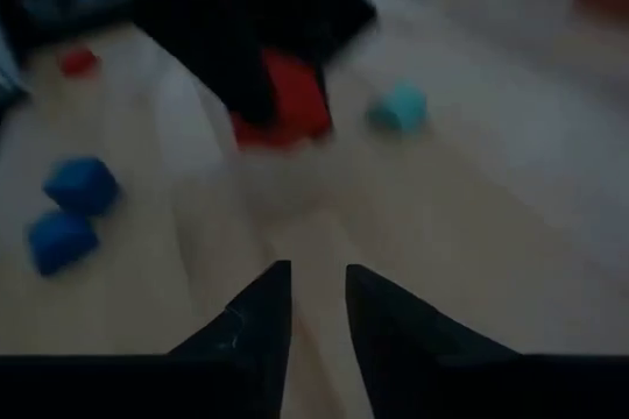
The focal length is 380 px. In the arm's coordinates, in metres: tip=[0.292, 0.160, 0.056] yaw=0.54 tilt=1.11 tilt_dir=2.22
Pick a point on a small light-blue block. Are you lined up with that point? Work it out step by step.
Small light-blue block: pixel (397, 107)
Going straight down, the gripper lands at: (349, 371)
Offset right in the picture ≈ 0.053 m
Offset up in the picture ≈ 0.174 m
Picture right, in the arm's axes = (cos(yaw), sin(yaw)) = (cos(0.54), sin(0.54)) = (0.858, 0.514)
Picture up, in the arm's axes = (-sin(yaw), cos(yaw)) = (-0.514, 0.858)
Move = offset right * picture right + offset up * picture up = 0.053 * (0.858, 0.514) + 0.174 * (-0.514, 0.858) = (-0.044, 0.177) m
Goal = tip + move = (0.292, 0.160) + (-0.044, 0.177) = (0.248, 0.337) m
Distance to move = sqrt((-0.044)^2 + 0.177^2) = 0.182 m
Lined up (within 0.02 m)? 0.182 >= 0.02, so no
